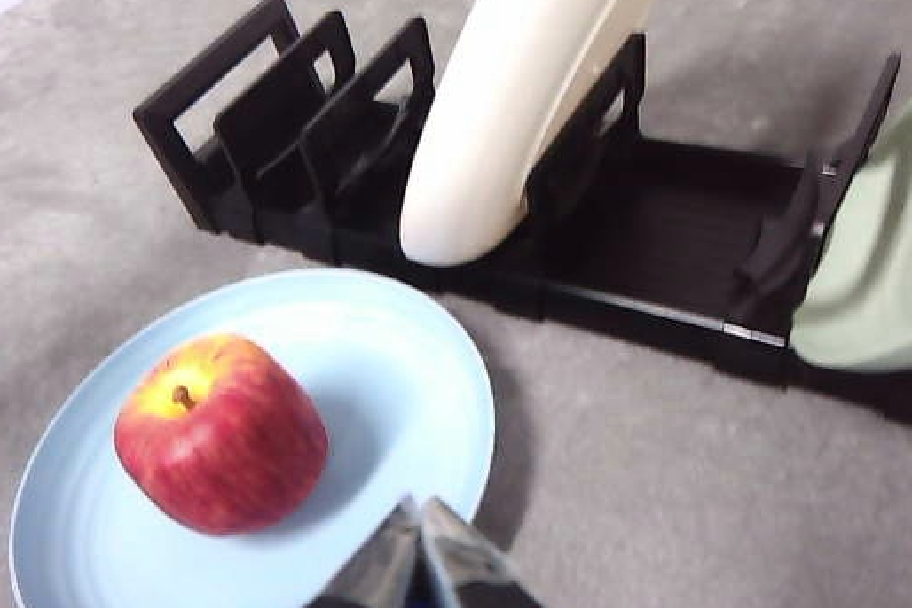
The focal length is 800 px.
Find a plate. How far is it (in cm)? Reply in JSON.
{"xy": [373, 390], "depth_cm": 34.6}
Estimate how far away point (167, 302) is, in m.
0.430
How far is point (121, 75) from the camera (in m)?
0.622
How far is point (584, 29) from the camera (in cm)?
24.7
